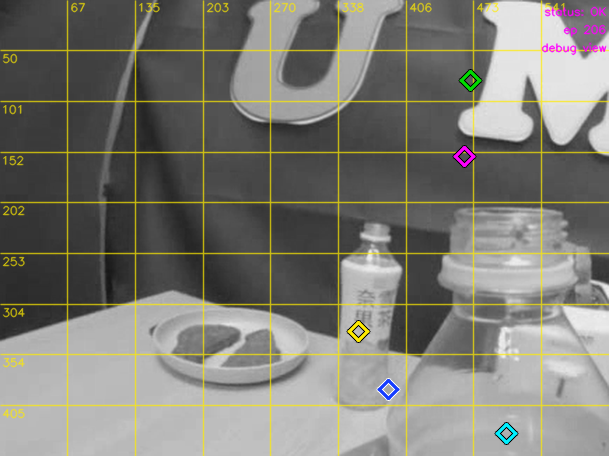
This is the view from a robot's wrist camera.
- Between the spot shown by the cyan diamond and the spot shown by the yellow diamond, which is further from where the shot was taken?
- The spot shown by the yellow diamond.
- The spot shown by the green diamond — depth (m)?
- 0.642 meters.
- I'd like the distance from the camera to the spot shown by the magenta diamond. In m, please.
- 0.637 meters.
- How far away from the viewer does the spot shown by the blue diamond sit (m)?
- 0.484 meters.
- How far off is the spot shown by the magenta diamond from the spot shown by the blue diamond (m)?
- 0.398 meters.
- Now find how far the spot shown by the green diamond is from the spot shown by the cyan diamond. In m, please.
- 0.673 meters.
